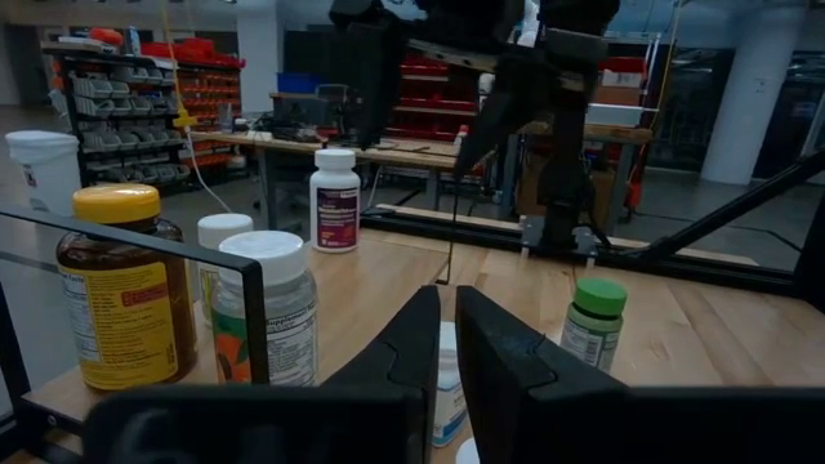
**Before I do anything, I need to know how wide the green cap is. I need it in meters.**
0.042

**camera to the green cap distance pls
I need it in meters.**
0.364

